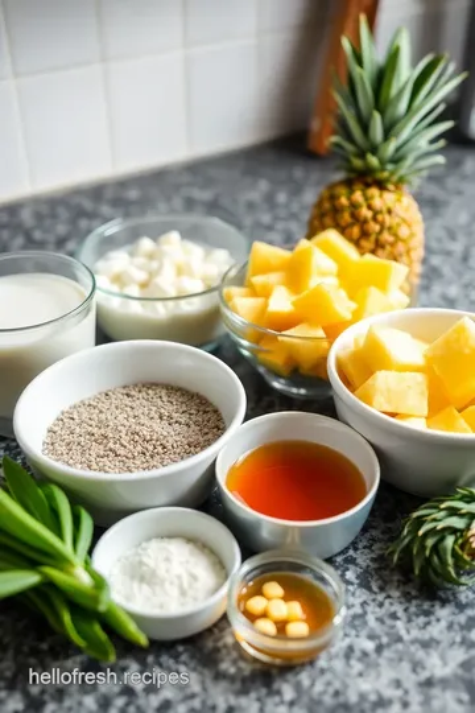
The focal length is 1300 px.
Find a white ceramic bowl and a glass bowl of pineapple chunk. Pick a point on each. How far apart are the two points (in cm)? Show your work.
White ceramic bowl: at (124, 373), depth ≈ 95.2 cm
Glass bowl of pineapple chunk: at (304, 306), depth ≈ 93.8 cm
Offset across the image ≈ 13.9 cm
Depth offset = 95.2 - 93.8 = 1.4 cm
Total distance = √(offset across the image² + depth offset²) = √(13.9² + 1.4²) = 14.0 cm
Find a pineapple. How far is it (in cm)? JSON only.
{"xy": [384, 148], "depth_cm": 103.3}
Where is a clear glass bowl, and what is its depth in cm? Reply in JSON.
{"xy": [162, 309], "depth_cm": 100.3}
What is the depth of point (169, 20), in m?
1.17
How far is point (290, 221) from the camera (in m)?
1.21
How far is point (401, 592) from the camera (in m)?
0.84
